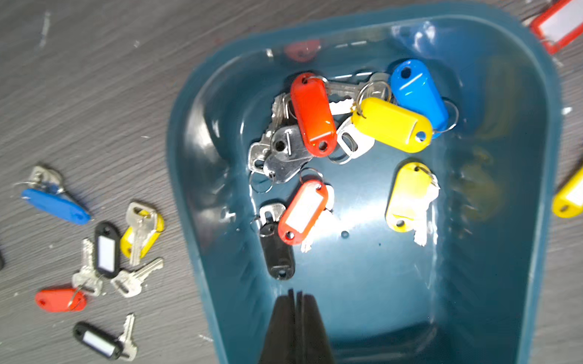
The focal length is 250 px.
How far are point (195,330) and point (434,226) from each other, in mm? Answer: About 215 mm.
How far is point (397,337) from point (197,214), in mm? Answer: Approximately 189 mm.
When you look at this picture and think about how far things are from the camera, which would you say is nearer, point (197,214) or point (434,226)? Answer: Closer: point (197,214)
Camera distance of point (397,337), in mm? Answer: The depth is 210 mm.
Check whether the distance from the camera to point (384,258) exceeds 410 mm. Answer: Nope
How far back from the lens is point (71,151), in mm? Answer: It's roughly 180 mm from the lens.
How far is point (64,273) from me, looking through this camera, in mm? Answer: The depth is 216 mm.
